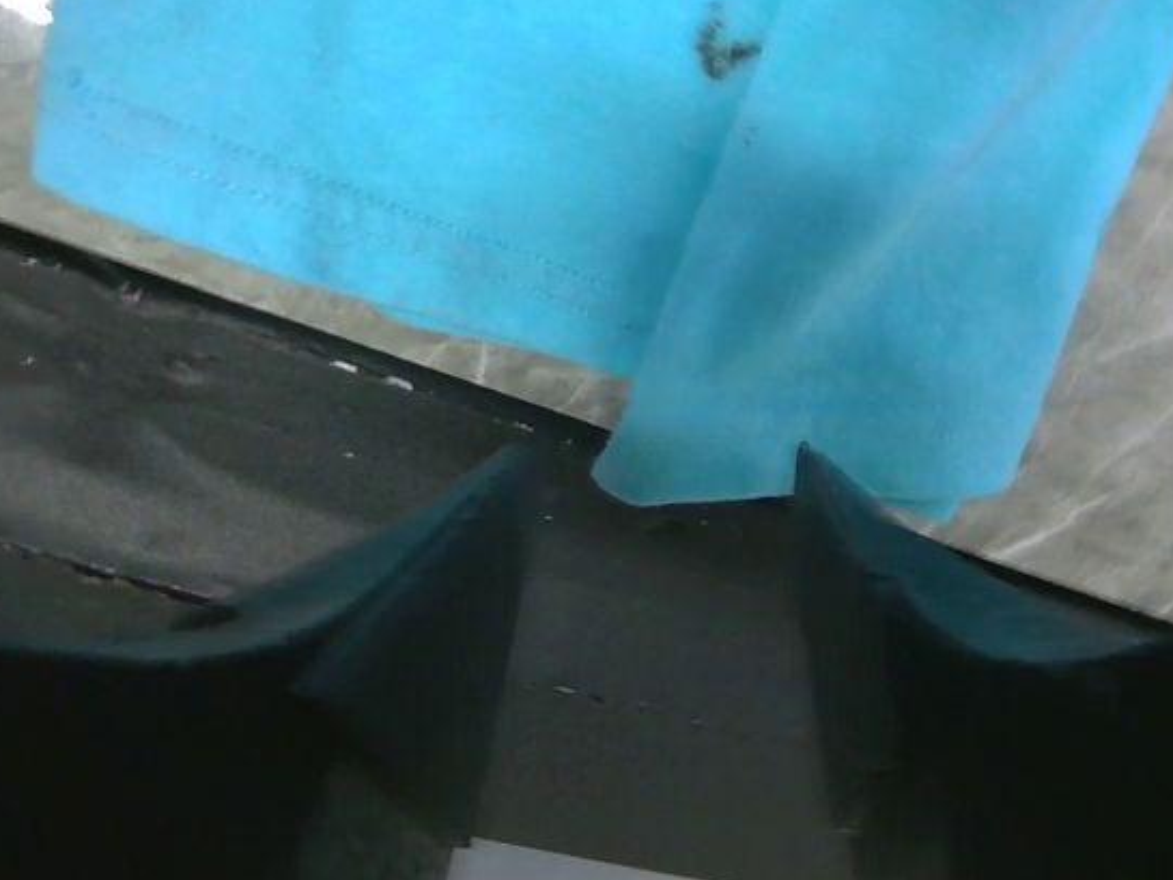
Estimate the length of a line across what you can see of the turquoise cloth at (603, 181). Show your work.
True size ≈ 20.1 cm
Opposite edges: (41, 181), (1124, 181)
Size in the image = 1124 − 41 = 1083 px
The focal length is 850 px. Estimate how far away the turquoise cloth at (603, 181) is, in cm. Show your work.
Depth = focal length × true size ÷ size in the image = 850 × 20.1 ÷ 1083 = 15.8 cm
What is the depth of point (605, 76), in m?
0.15
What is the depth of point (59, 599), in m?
0.18
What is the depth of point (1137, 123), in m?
0.16
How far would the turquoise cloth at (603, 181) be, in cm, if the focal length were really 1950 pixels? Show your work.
Depth = focal length × true size ÷ size in the image = 1950 × 20.1 ÷ 1083 = 36.2 cm
